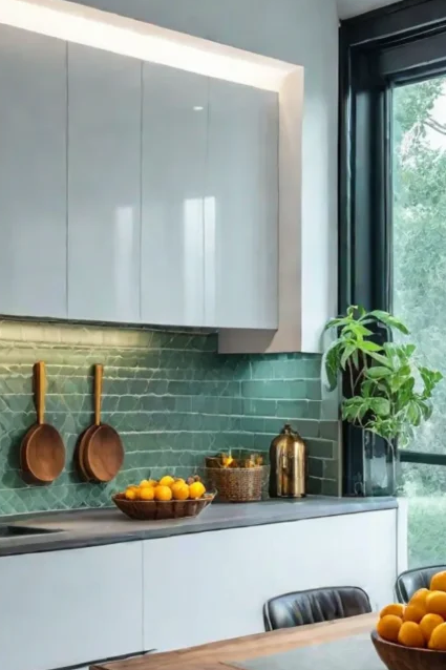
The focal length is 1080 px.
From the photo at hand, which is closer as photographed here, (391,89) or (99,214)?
(99,214)

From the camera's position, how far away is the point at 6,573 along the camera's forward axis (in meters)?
3.16

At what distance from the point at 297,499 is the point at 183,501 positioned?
30.2 inches

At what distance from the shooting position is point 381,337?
15.1ft

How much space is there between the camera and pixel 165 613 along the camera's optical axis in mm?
3549

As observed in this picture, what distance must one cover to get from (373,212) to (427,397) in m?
0.89

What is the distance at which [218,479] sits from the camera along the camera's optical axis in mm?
4343

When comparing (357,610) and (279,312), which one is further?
(279,312)

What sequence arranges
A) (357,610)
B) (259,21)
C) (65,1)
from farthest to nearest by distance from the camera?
(259,21)
(65,1)
(357,610)

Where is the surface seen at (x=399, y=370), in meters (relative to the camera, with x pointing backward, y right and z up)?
(-4.21, 0.69, -0.14)

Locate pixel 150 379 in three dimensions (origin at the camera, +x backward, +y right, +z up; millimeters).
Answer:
(-4397, -293, -180)

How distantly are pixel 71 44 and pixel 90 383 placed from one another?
128cm

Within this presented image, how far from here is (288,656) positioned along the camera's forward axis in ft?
7.15

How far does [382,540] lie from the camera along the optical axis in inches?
168

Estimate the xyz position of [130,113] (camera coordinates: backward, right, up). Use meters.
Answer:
(-3.85, -0.33, 0.79)

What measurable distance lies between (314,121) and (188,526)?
1751 mm

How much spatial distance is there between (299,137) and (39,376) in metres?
1.40

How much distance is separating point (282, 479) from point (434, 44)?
6.14 ft

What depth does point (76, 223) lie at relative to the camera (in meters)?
3.67

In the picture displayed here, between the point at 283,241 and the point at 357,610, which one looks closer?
the point at 357,610

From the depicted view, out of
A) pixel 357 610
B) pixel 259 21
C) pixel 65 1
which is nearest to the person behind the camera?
pixel 357 610

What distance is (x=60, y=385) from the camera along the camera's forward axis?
407 cm

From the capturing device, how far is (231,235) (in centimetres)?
417
